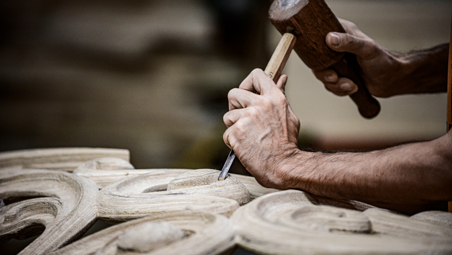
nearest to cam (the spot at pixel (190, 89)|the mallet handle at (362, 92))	the mallet handle at (362, 92)
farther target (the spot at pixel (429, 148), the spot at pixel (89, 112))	the spot at pixel (89, 112)
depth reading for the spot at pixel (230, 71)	0.698 m
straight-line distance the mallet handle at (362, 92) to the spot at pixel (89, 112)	0.574 m
